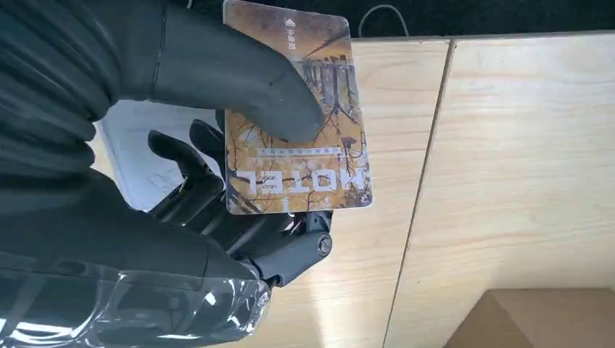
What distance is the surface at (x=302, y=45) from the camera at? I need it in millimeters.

128 mm.

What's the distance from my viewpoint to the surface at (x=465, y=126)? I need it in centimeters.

22.3 cm.

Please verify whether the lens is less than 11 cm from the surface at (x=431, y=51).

No.

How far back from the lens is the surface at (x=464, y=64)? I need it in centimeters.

19.4 cm.

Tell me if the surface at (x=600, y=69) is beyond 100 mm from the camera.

Yes.

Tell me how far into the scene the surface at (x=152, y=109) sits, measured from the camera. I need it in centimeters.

17.4 cm.

